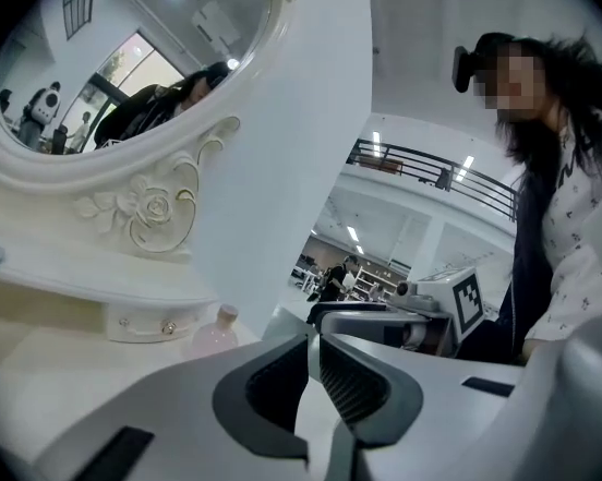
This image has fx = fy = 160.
Guess how far the spot at pixel 385,122 is from the lens. Tell me briefly. That's 142.5 inches.
What distance is the spot at pixel 435,299 from the camera at? Tell me briefly. Its depth is about 5.2 inches.
Estimate the distance from the camera to the spot at pixel 357,181. Tell me briefly. The camera is 113.1 inches from the spot at pixel 357,181.
If I'm looking through this camera, how far away is the spot at pixel 407,110? Tell me briefly. It's about 116.1 inches away.
The spot at pixel 203,269 is how far from the camera? Tell me briefly. I'd say 15.9 inches.
How far is the spot at pixel 171,240 from me, looking through this camera? Tell me briefly. 11.2 inches or so.
Work out how far the spot at pixel 324,175 is from the camera's viewpoint. Tell me briefly. The camera is 28.9 inches from the spot at pixel 324,175.
